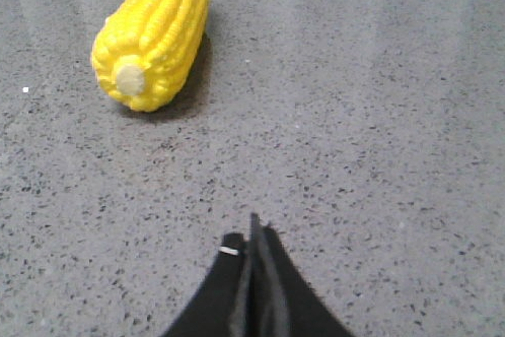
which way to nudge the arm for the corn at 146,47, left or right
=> left
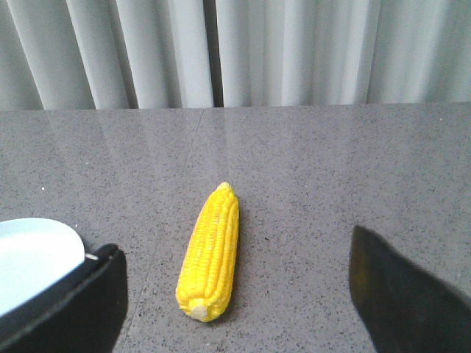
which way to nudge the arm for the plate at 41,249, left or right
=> left
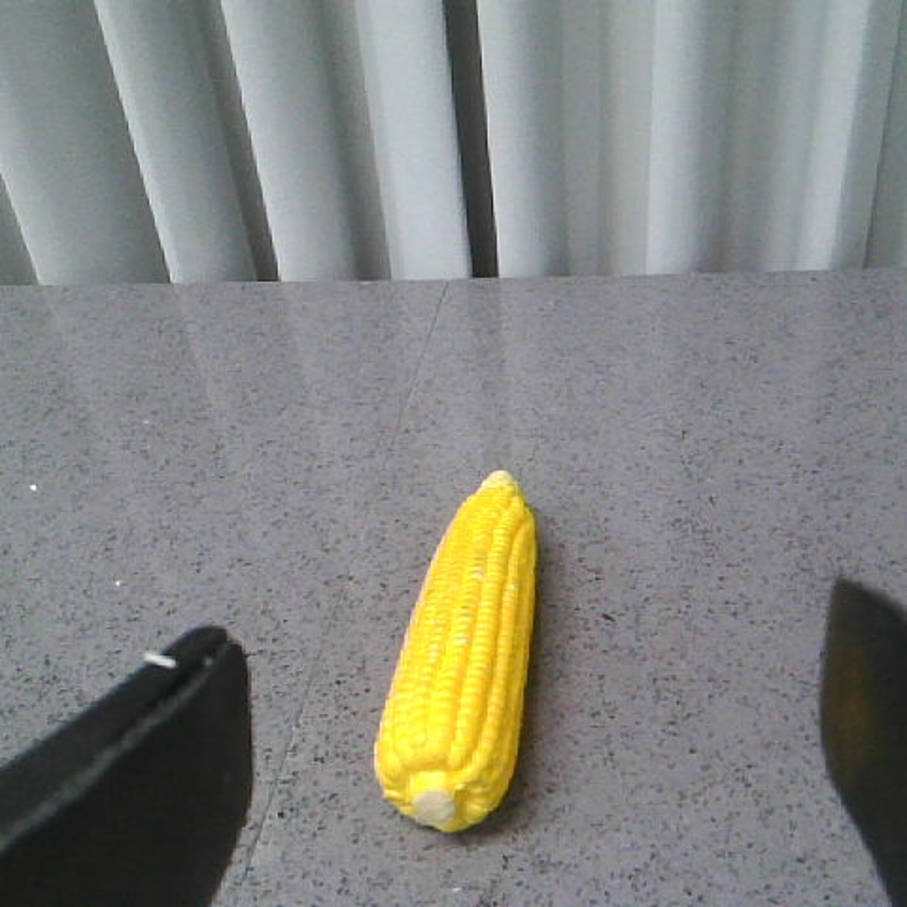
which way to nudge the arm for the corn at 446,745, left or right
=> left
